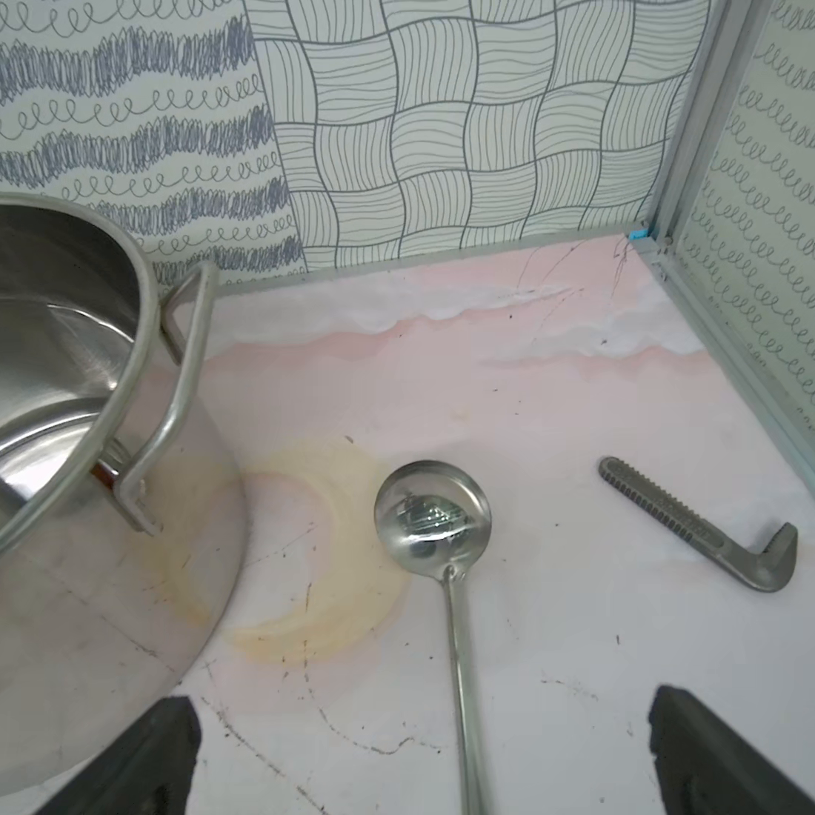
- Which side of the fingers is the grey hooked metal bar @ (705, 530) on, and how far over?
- 0.182 m to the right.
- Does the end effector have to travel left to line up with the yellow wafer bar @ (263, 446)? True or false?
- The camera can't see the yellow wafer bar from here.
